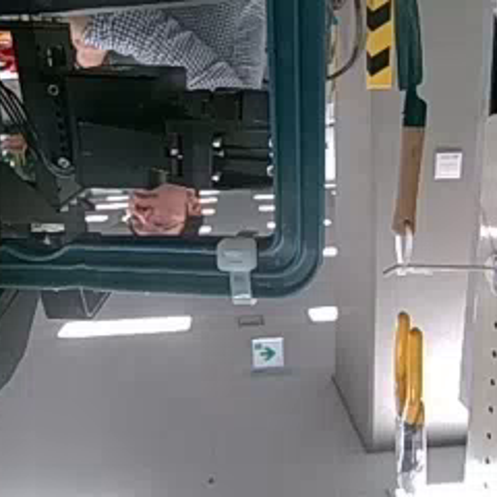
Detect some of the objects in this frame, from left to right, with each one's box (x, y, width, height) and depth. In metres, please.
1. ceiling light: [58, 315, 135, 23], 3.736 m
2. ceiling light: [306, 306, 32, 17], 3.644 m
3. yellow carabiner: [393, 313, 32, 112], 0.387 m

